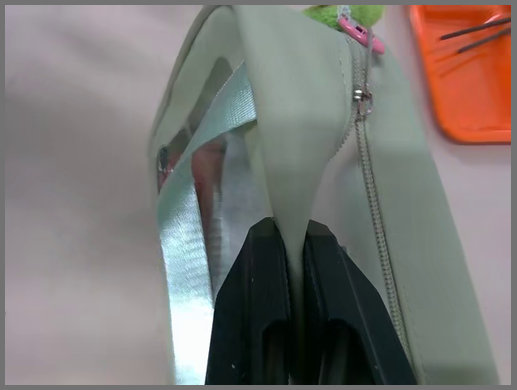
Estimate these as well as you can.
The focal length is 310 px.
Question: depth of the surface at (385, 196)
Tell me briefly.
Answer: About 11.3 centimeters from the camera.

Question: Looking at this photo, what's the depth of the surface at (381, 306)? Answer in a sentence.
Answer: The depth is 6.3 centimeters.

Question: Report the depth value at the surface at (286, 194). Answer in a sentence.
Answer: I'd estimate 7.5 centimeters.

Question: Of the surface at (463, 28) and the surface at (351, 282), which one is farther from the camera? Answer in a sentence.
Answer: It's the surface at (463, 28).

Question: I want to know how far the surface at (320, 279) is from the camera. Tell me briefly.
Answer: Around 6.5 centimeters.

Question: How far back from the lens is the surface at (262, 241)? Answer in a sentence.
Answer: That's 7.3 centimeters.

